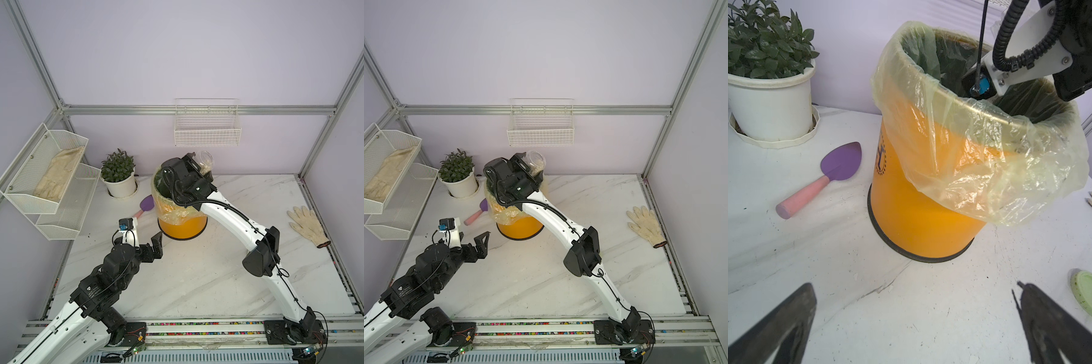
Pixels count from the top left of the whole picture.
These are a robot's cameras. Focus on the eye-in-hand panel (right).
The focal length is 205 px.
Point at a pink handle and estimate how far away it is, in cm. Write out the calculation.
Position in the image: (805, 198)
Edge pixels: (778, 214), (829, 180)
Size in pixels = √((829 − 778)² + (214 − 180)²) = 61 px
Physical size ≈ 9.9 cm
Depth = focal length × physical size / size in pixels = 205 × 9.9 / 61 = 33.3 cm
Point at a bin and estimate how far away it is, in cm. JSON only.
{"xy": [918, 205], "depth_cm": 26.1}
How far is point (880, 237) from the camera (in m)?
0.354
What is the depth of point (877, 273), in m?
0.319
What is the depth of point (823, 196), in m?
0.377
